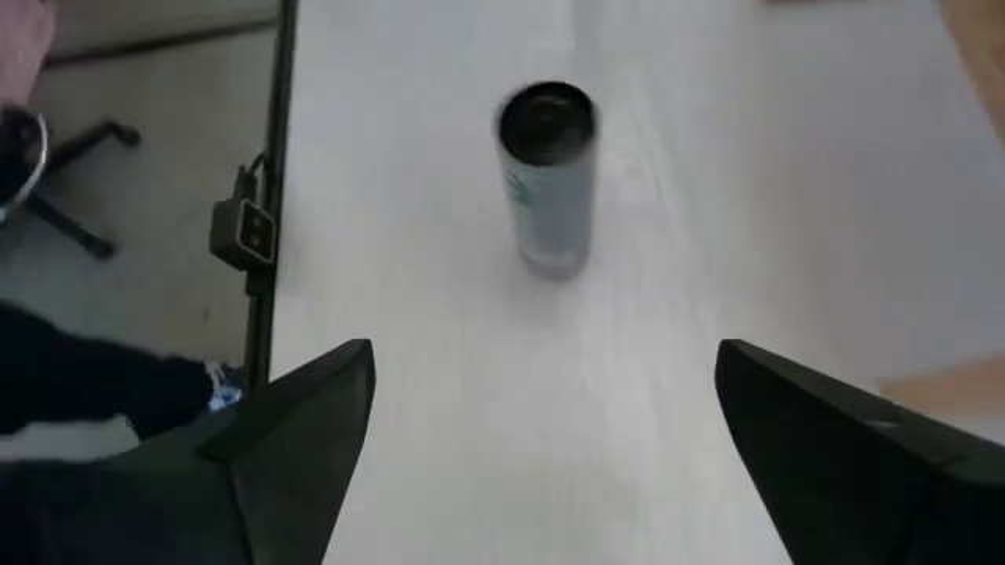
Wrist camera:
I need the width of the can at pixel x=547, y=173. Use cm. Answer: 5 cm
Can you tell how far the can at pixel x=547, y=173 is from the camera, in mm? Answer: 271 mm
